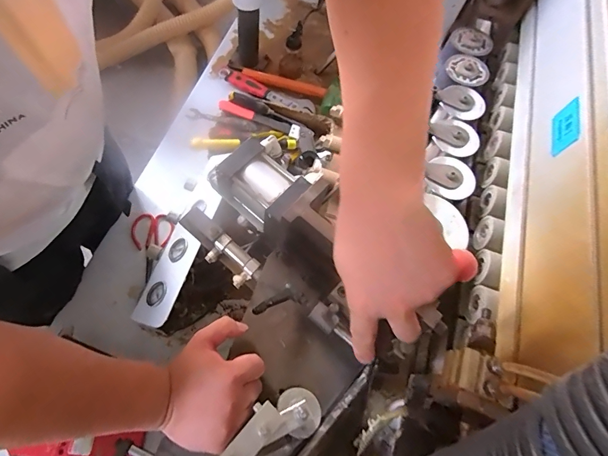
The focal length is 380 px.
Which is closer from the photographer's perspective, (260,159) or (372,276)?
(372,276)

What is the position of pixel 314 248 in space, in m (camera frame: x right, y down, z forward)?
(0.010, 0.025, 0.501)

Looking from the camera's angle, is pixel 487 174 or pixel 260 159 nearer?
pixel 260 159

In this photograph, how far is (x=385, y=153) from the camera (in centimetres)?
28.8

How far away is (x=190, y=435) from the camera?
42.2cm

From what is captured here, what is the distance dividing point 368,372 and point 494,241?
9.46 inches

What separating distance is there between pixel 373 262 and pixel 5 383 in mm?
293

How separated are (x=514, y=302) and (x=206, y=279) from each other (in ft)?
1.898

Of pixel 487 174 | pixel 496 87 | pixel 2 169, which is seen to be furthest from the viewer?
pixel 496 87

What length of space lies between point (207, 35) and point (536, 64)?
65.73 inches

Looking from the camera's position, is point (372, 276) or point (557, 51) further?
point (557, 51)

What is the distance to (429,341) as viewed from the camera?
1.943ft

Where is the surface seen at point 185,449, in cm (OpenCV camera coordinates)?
(-13.7, 24.8, 43.7)

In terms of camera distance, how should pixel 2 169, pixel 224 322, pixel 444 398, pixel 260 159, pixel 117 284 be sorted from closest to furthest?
pixel 2 169 < pixel 444 398 < pixel 224 322 < pixel 260 159 < pixel 117 284

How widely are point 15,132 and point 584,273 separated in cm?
46.3

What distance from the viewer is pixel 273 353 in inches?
19.43

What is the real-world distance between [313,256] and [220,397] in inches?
7.87

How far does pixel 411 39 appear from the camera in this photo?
27.7cm

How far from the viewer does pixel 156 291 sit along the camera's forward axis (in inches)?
25.86

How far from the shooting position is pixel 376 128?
0.288 metres

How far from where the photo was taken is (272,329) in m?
0.504

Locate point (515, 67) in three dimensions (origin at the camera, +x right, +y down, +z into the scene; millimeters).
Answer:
(329, -257, 622)

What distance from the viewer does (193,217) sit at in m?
0.559
